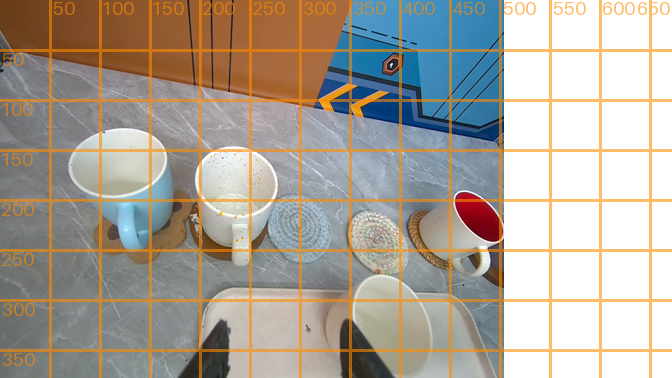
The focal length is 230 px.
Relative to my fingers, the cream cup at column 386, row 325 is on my right.
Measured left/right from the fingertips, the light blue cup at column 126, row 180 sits 19 cm left.
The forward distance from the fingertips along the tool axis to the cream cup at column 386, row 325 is 12 cm.
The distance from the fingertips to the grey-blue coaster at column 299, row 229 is 27 cm.
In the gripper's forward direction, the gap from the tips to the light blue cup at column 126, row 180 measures 21 cm.
